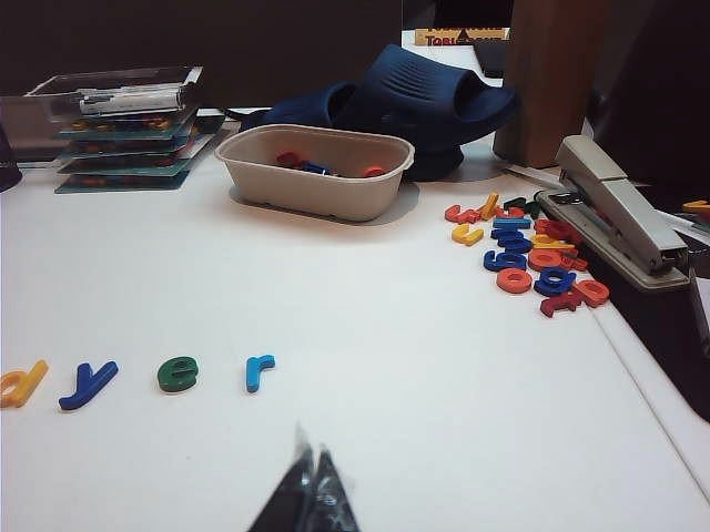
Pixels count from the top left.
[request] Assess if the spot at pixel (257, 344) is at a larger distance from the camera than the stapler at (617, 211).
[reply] no
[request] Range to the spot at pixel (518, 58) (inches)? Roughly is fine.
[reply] around 20 in
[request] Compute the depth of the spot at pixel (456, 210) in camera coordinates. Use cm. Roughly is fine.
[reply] around 47 cm
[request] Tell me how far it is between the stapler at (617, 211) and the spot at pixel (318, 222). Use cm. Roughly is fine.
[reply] around 24 cm
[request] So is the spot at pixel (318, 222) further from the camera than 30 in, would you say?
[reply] no
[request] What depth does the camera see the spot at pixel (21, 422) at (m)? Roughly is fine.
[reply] around 0.28 m
